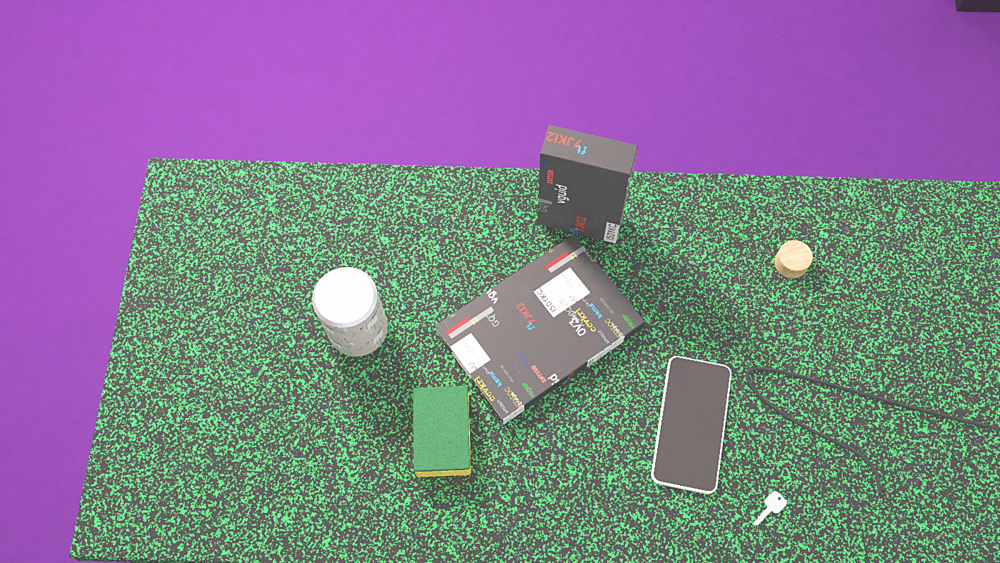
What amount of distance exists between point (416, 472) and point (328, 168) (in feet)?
1.415

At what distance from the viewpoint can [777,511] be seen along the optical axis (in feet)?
3.751

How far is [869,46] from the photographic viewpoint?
87.91 inches

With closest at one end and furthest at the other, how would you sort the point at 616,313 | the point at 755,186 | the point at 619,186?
the point at 619,186
the point at 616,313
the point at 755,186

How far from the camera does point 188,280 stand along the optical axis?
49.96 inches

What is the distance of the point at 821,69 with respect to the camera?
2212 millimetres

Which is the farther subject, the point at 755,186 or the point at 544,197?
the point at 755,186

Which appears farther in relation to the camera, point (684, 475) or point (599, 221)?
point (599, 221)

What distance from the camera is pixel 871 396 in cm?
119.3

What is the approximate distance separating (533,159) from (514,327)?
975 millimetres

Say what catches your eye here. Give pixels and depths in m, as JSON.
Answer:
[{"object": "key", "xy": [771, 506], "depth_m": 1.146}, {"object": "cylinder", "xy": [793, 258], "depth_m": 1.240}]

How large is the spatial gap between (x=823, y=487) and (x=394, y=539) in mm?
494

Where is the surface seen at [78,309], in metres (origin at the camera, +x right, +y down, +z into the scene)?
(-0.845, 0.055, 2.019)

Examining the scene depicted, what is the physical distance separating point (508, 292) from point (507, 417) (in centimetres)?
15.6

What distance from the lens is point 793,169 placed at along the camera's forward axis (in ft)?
6.944

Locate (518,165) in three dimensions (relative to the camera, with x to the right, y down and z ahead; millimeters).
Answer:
(40, -246, 2131)

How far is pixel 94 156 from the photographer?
2.155 m

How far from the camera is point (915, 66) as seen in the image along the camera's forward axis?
2.211 metres
